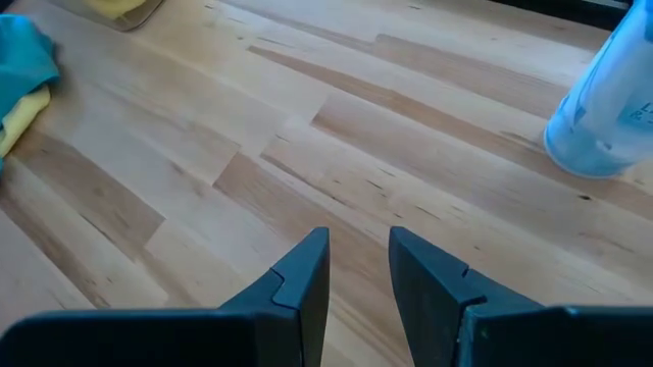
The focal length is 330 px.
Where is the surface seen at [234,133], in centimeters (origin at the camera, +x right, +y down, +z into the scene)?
(-9.1, -4.7, 30.5)

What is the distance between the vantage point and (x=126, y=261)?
0.278 meters

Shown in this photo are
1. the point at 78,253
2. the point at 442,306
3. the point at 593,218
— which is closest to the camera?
the point at 442,306

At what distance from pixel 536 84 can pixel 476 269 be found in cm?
15.7

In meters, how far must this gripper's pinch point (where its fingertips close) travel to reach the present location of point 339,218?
0.145

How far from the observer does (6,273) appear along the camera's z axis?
29.9 cm

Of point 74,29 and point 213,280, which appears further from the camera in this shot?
point 74,29

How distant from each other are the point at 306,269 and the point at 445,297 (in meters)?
0.029

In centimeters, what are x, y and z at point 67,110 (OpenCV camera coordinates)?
(-29.5, -8.2, 36.4)

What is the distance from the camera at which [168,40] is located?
0.372 m

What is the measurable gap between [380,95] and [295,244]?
0.145 m

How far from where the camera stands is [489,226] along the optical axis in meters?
0.230

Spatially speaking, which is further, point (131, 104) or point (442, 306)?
point (131, 104)

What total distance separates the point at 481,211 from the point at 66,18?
1.793 ft

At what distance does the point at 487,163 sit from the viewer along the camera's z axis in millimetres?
246

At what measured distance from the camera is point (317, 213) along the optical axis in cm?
26.0

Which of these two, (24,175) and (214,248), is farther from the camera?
(24,175)

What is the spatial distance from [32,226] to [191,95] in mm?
196

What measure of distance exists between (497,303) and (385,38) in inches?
11.65

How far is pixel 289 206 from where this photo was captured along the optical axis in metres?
0.267

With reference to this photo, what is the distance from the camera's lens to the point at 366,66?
0.989 ft

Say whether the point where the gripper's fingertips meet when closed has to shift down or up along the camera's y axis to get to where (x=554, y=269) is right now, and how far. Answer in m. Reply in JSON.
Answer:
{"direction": "down", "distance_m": 0.037}

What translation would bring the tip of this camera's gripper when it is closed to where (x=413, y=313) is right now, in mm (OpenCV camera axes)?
(10, 14, -25)

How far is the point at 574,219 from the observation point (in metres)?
0.220

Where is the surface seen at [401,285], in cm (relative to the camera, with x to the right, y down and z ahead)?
(1.9, 2.9, 9.4)

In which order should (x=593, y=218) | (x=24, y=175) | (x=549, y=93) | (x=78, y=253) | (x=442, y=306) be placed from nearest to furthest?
1. (x=442, y=306)
2. (x=593, y=218)
3. (x=549, y=93)
4. (x=78, y=253)
5. (x=24, y=175)

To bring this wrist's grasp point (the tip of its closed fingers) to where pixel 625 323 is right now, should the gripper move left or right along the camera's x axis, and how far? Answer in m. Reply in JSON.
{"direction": "right", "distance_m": 0.020}
